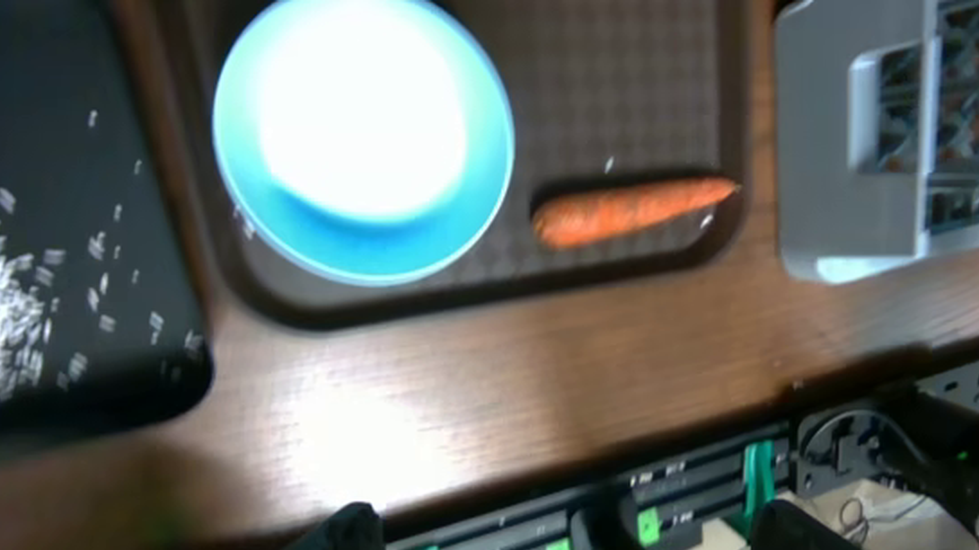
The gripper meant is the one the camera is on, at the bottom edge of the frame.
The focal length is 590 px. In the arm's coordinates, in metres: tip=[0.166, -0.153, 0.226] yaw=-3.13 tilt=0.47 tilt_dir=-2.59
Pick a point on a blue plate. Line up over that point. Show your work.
Blue plate: at (361, 248)
Where the gripper would land: (383, 298)
Error right in the picture ≈ -0.010 m
Error up in the picture ≈ 0.027 m
Picture right, in the arm's axes = (cos(yaw), sin(yaw)) = (cos(-3.13), sin(-3.13)) = (-1.000, -0.012)
Picture up, in the arm's axes = (-sin(yaw), cos(yaw)) = (0.012, -1.000)
Move = error right × picture right + error up × picture up = -0.010 × (-1.000, -0.012) + 0.027 × (0.012, -1.000) = (0.010, -0.027) m
Goal = tip + move = (0.166, -0.153) + (0.010, -0.027) = (0.176, -0.180) m
Distance to move = √(0.010² + (-0.027)²) = 0.029 m
Already lined up (within 0.02 m)? 0.029 ≥ 0.02, so no
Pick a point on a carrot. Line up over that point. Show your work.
Carrot: at (581, 218)
Where the gripper would land: (383, 298)
Error right in the picture ≈ 0.099 m
Error up in the picture ≈ 0.041 m
Picture right, in the arm's axes = (cos(yaw), sin(yaw)) = (cos(-3.13), sin(-3.13)) = (-1.000, -0.012)
Picture up, in the arm's axes = (-sin(yaw), cos(yaw)) = (0.012, -1.000)
Move = error right × picture right + error up × picture up = 0.099 × (-1.000, -0.012) + 0.041 × (0.012, -1.000) = (-0.099, -0.042) m
Goal = tip + move = (0.166, -0.153) + (-0.099, -0.042) = (0.067, -0.195) m
Distance to move = √((-0.099)² + (-0.042)²) = 0.108 m
Already lined up (within 0.02 m)? 0.108 ≥ 0.02, so no
